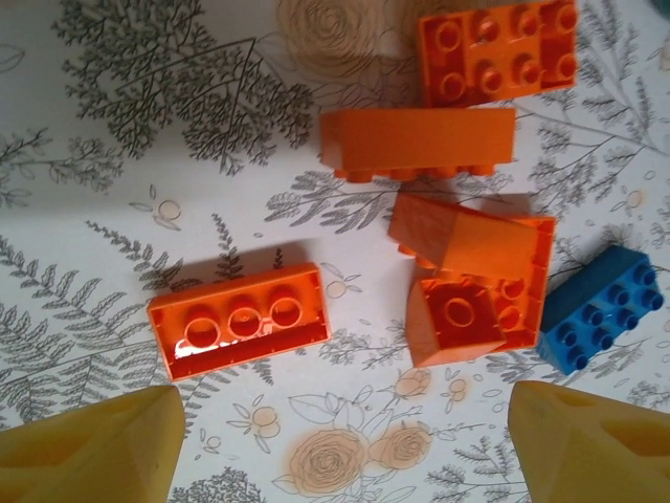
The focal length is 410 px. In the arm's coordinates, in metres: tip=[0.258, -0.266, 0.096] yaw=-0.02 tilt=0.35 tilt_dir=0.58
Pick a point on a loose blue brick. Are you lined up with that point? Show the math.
Loose blue brick: at (602, 315)
Spot straight below the gripper: (291, 296)
Error right in the picture ≈ 0.143 m
Error up in the picture ≈ -0.021 m
Picture right, in the arm's axes = (cos(yaw), sin(yaw)) = (cos(-0.02), sin(-0.02)) = (1.000, -0.020)
Picture up, in the arm's axes = (-sin(yaw), cos(yaw)) = (0.020, 1.000)
Move = error right × picture right + error up × picture up = 0.143 × (1.000, -0.020) + (-0.021) × (0.020, 1.000) = (0.143, -0.024) m
Target = tip + move = (0.258, -0.266) + (0.143, -0.024) = (0.401, -0.290) m
Length of the move = √(0.143² + (-0.024)²) = 0.145 m
Lined up (within 0.02 m)? 0.145 ≥ 0.02, so no
